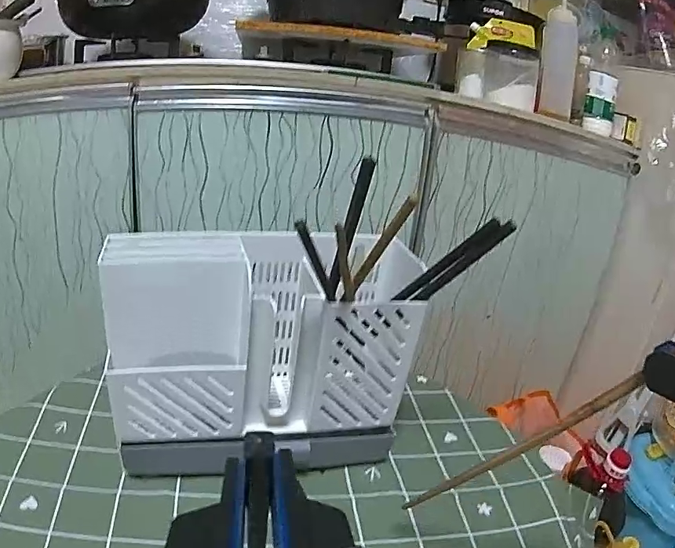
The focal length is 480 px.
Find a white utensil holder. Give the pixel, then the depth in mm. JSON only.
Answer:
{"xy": [253, 338], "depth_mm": 338}

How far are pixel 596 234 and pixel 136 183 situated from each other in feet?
2.707

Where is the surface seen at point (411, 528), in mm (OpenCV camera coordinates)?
(67, 202, 351)

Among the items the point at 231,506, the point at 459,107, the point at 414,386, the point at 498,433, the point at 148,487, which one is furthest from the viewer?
the point at 459,107

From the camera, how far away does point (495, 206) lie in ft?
2.584

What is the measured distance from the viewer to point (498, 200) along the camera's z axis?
78.4 centimetres

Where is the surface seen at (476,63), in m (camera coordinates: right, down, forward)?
(0.273, -0.401, 0.830)

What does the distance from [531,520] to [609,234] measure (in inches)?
26.48

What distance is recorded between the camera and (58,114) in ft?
2.039

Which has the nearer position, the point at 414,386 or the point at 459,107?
the point at 414,386

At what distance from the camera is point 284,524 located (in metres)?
0.083

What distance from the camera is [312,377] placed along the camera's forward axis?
0.363m

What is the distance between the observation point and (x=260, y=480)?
0.350ft

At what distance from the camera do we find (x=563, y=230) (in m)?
0.829

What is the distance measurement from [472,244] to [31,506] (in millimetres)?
391

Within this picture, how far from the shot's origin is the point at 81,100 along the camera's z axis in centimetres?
62.2

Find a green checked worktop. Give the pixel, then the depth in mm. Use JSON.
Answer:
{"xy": [65, 487], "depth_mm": 319}

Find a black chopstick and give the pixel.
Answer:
(257, 527)

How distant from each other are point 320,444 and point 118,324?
0.623 feet

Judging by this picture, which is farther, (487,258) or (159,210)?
(487,258)
